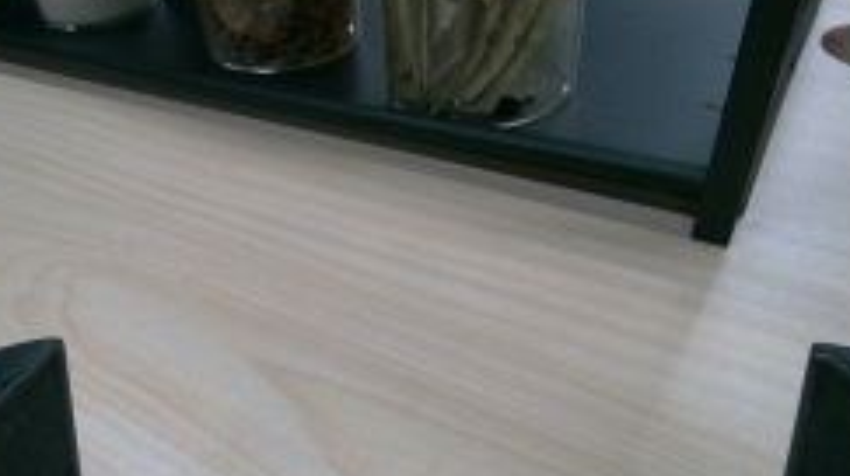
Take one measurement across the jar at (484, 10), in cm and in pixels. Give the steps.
True size ≈ 6.1 cm
Edge pixels: (386, 10), (582, 10)
Size in pixels = 582 - 386 = 196 px
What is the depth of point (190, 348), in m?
0.197
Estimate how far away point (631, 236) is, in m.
0.217
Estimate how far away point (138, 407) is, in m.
0.183
